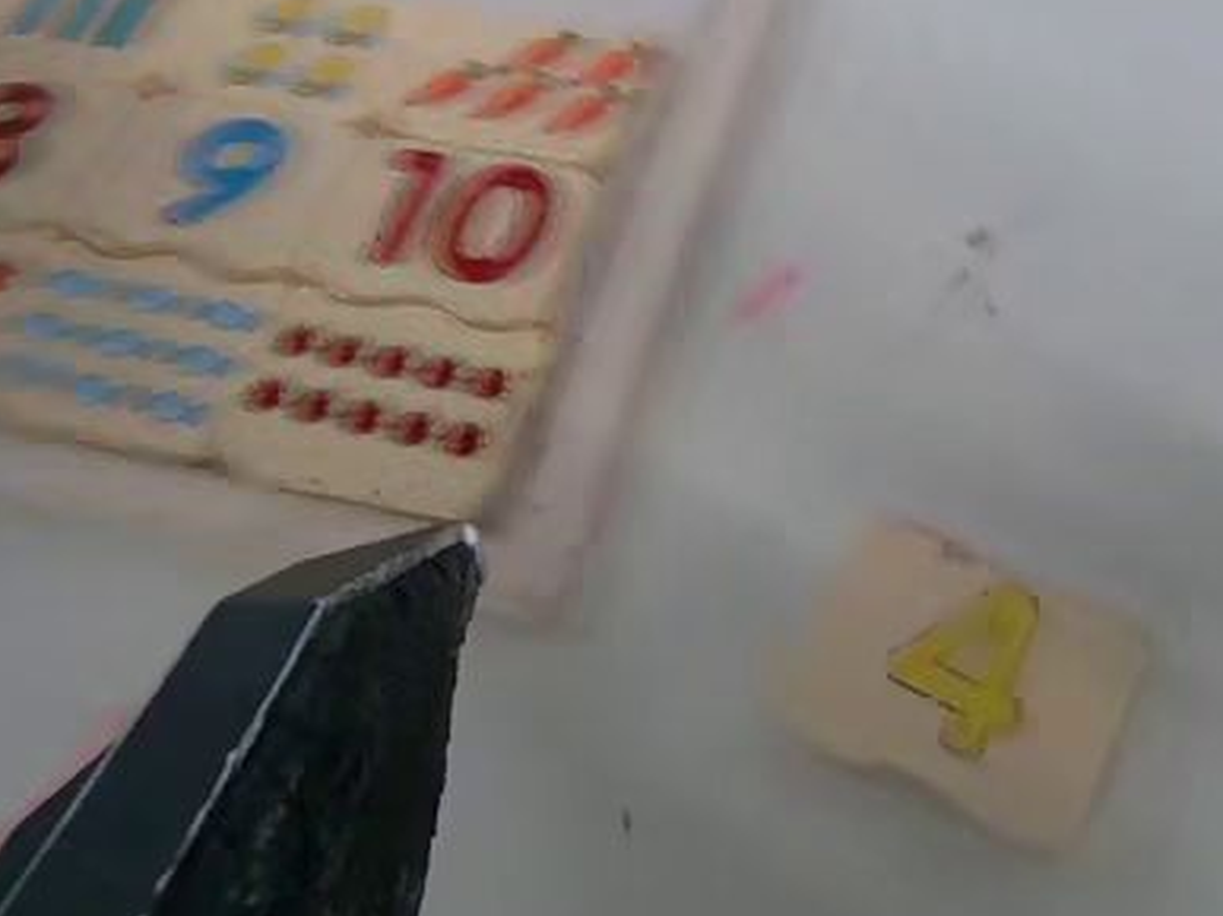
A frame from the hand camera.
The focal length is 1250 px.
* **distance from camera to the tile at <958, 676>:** 14.0 cm
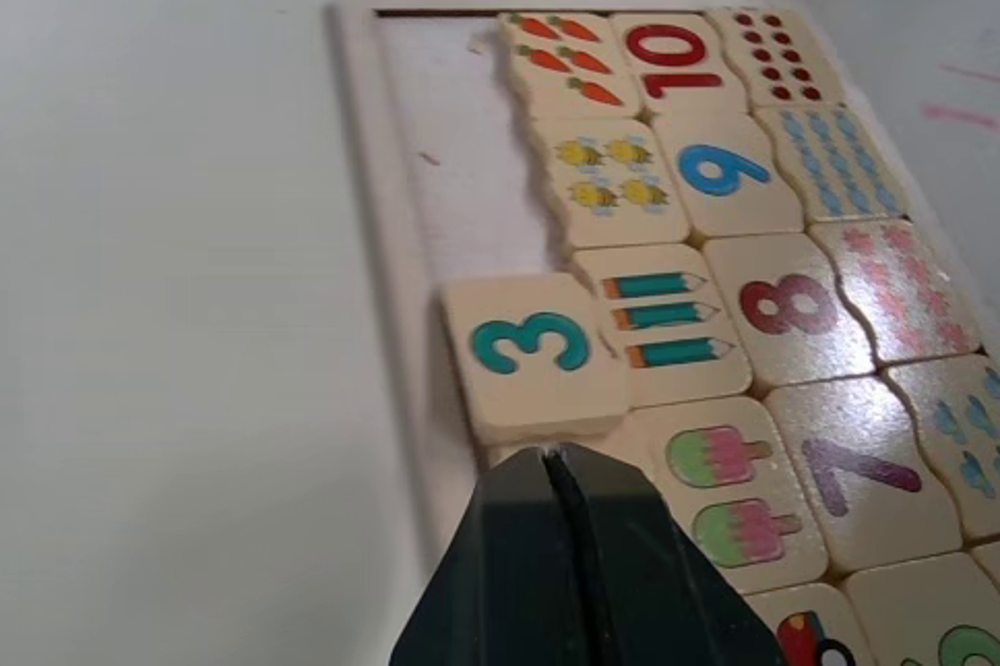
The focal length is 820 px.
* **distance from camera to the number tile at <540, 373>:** 14.9 cm
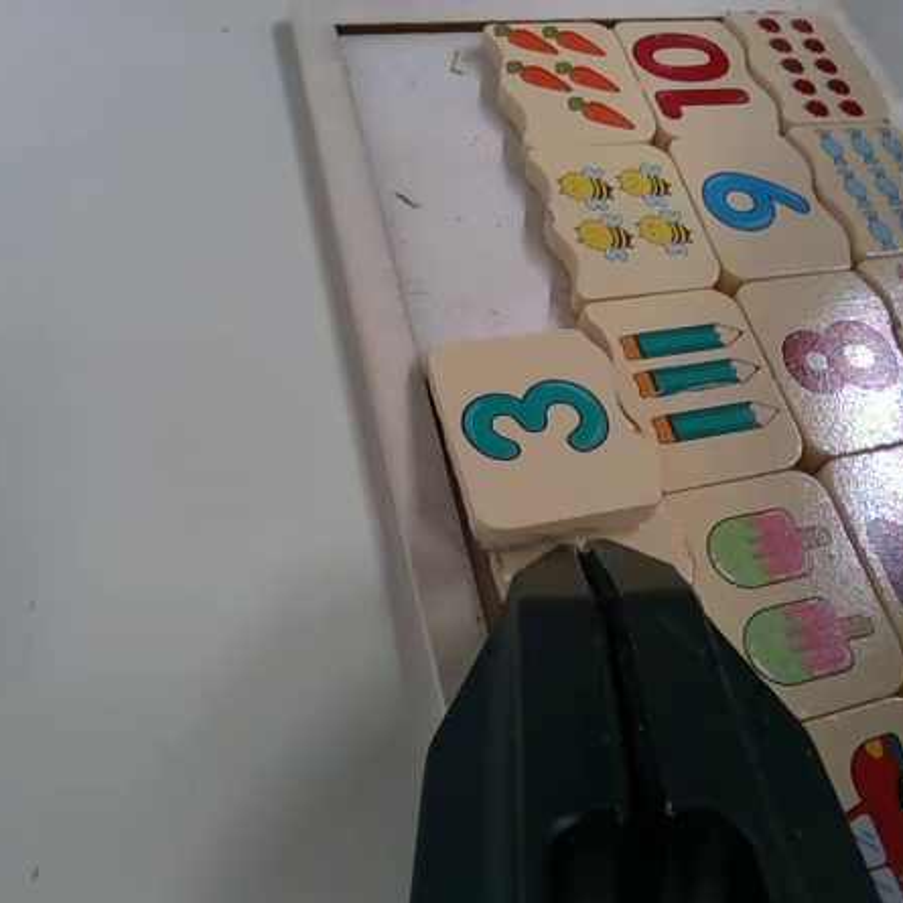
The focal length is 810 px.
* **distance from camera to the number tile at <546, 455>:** 11.7 cm
